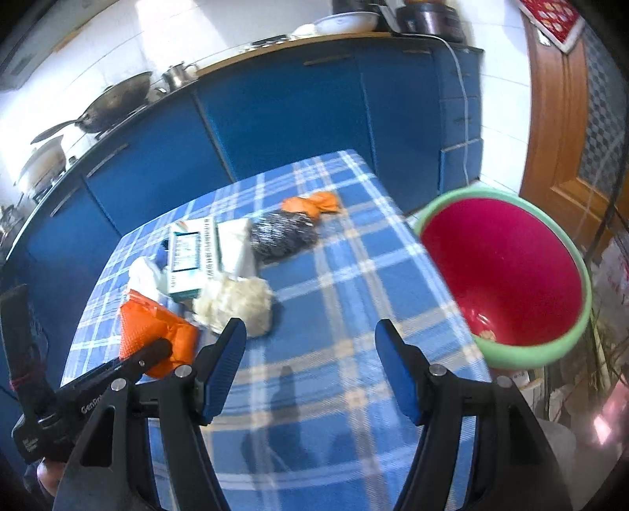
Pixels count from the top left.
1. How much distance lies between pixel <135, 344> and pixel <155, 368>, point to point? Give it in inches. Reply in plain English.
I get 1.1 inches.
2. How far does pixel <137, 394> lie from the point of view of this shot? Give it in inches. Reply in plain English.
About 2.4 inches from the camera.
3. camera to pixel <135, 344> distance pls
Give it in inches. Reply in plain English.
Its depth is about 6.2 inches.
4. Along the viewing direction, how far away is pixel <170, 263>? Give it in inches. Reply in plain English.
Looks like 7.9 inches.
